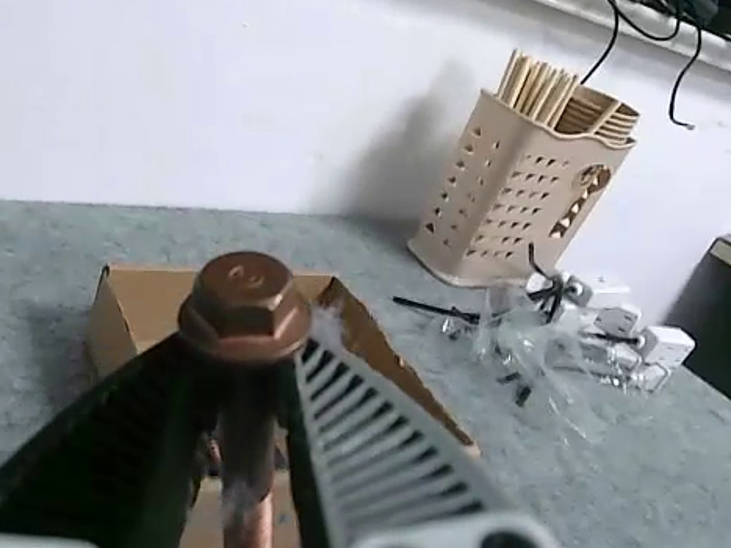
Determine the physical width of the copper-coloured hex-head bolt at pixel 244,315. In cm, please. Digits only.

2.1

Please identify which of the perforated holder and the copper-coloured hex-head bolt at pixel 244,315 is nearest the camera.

copper-coloured hex-head bolt

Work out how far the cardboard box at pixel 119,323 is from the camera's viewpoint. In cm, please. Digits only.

34.4

